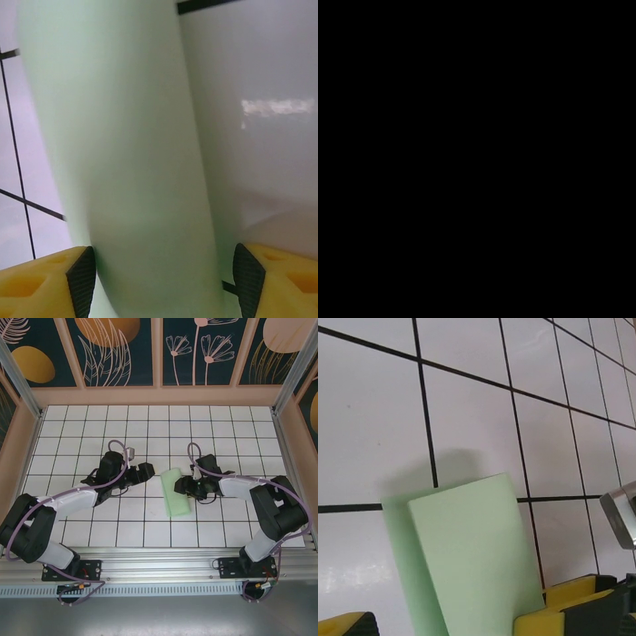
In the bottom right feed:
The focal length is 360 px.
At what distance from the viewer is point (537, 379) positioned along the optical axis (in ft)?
1.178

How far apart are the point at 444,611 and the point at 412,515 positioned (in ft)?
0.188

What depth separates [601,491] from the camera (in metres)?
0.409

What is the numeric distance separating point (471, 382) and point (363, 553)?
158 millimetres

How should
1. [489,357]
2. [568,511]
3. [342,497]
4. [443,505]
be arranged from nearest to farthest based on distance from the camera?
[342,497]
[443,505]
[489,357]
[568,511]

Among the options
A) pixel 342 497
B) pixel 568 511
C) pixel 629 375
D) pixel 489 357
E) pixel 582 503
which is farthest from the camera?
pixel 629 375

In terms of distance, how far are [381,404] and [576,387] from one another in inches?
10.58

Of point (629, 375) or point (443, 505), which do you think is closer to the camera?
point (443, 505)

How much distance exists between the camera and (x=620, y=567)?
0.403 metres

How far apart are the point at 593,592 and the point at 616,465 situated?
242mm

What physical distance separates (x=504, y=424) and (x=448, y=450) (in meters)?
0.072

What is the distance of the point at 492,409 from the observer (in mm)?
298

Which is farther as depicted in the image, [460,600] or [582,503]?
[582,503]

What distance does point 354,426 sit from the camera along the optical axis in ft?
0.676

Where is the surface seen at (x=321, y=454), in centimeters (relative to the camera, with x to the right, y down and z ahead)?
(-8.0, -1.1, 18.9)

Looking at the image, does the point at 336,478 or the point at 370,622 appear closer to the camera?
the point at 370,622

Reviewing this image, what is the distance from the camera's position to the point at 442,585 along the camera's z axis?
20.3cm

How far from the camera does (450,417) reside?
262 mm

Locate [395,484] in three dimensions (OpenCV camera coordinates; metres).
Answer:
(-0.048, 0.005, 0.216)

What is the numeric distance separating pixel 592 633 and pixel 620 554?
9.94 inches

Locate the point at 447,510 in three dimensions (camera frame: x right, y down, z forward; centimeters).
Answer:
(-1.7, 2.0, 21.5)

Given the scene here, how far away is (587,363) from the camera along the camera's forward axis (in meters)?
0.457

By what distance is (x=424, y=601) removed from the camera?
0.693 feet
